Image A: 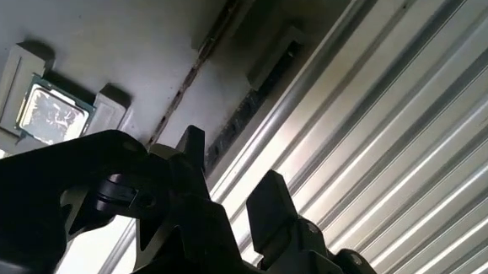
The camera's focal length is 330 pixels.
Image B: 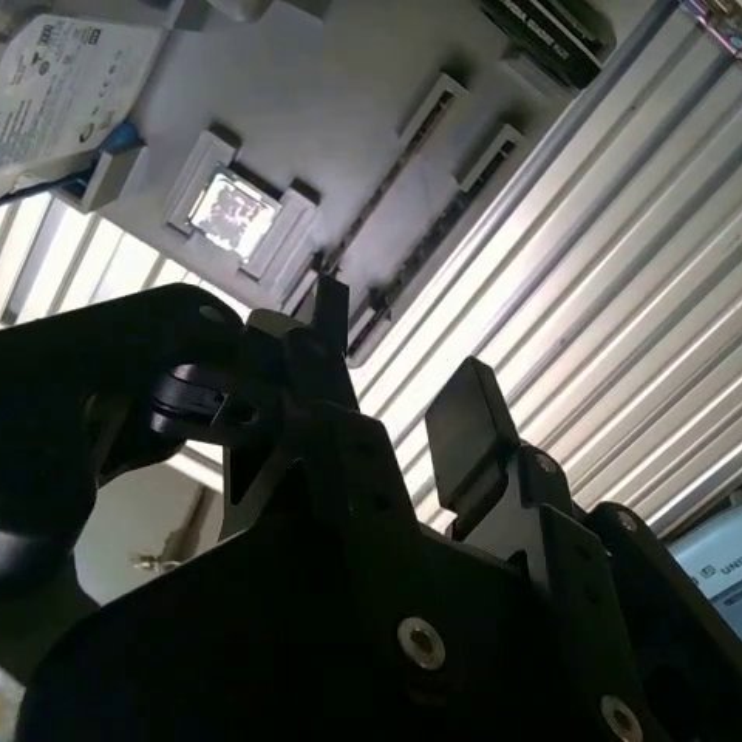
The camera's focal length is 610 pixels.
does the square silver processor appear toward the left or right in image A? left
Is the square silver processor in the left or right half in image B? left
